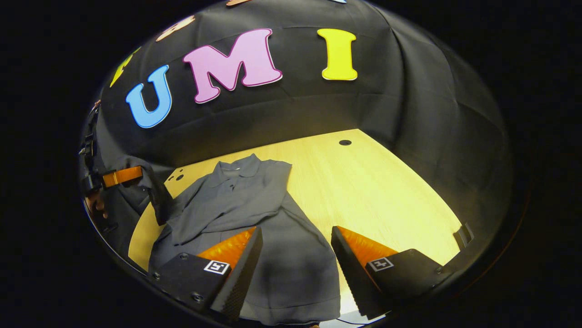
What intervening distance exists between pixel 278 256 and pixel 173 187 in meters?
0.661

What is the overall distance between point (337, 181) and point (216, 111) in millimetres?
542

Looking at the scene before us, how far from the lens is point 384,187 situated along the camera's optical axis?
0.311 metres

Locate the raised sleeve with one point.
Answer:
(157, 200)

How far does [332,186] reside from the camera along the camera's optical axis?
14.40 inches

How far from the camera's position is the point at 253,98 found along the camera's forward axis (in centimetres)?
49.4

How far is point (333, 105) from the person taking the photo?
56.3 cm

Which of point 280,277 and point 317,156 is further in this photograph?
point 317,156

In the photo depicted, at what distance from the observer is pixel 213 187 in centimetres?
49.1

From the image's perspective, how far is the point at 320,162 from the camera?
0.474m

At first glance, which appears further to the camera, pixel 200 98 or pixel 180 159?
pixel 180 159

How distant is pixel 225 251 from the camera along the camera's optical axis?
0.090 meters

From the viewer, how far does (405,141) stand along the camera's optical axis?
566 millimetres

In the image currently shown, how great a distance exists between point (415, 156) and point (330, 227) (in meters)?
0.636

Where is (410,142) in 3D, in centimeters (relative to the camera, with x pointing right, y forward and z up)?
(59.3, 54.3, 14.3)

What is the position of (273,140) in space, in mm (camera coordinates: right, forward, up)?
(-89, 670, 144)

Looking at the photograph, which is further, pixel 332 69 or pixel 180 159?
pixel 180 159

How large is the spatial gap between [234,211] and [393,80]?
2.930ft

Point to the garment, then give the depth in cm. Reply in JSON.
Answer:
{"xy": [282, 255], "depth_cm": 22.4}
